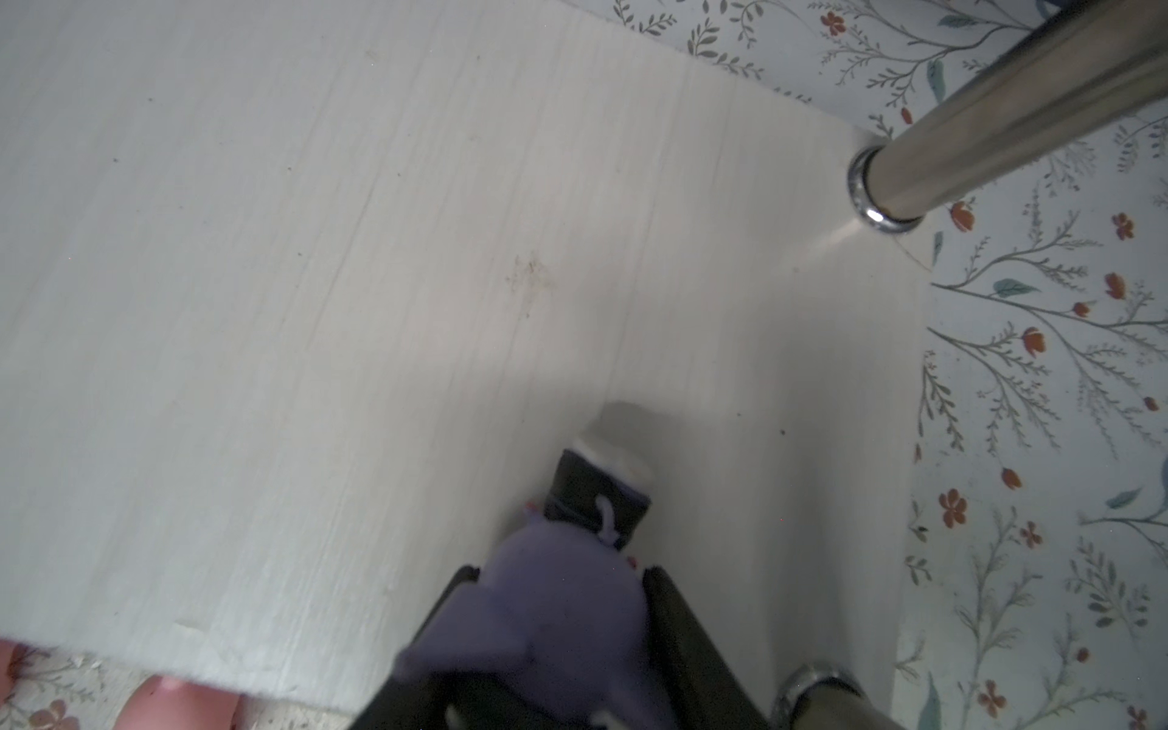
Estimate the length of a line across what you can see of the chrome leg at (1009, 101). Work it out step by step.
Actual size ≈ 2.6 cm
Edge pixels: (990, 64), (1038, 158)
Size in the image = √((1038 − 990)² + (158 − 64)²) = 106 px
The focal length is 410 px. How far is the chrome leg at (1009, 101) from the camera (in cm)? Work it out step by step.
Depth = focal length × actual size ÷ size in the image = 410 × 2.6 ÷ 106 = 10.1 cm
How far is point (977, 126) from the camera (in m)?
0.109
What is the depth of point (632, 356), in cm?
11.9
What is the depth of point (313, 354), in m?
0.105
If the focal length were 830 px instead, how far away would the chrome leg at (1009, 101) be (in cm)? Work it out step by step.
Depth = focal length × actual size ÷ size in the image = 830 × 2.6 ÷ 106 = 20.4 cm
